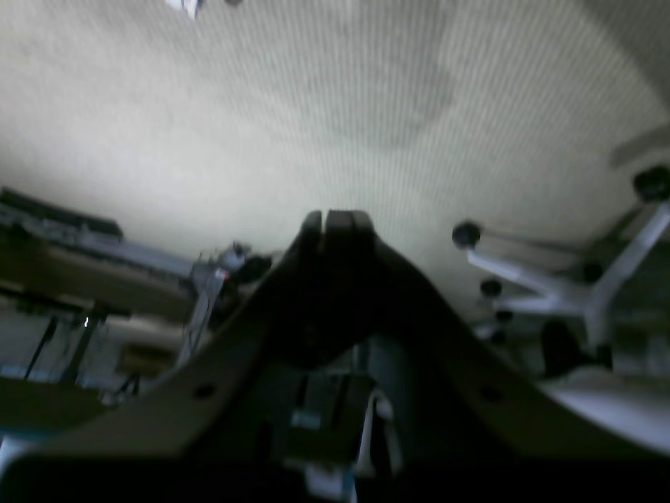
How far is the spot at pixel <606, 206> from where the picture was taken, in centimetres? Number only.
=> 79.3
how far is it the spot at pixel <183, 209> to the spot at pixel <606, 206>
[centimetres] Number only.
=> 106.0
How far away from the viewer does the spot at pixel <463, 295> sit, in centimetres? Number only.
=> 135.4
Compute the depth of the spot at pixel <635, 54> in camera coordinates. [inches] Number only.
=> 19.9
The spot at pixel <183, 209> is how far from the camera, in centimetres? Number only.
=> 111.6
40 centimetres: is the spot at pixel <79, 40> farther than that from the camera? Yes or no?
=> Yes
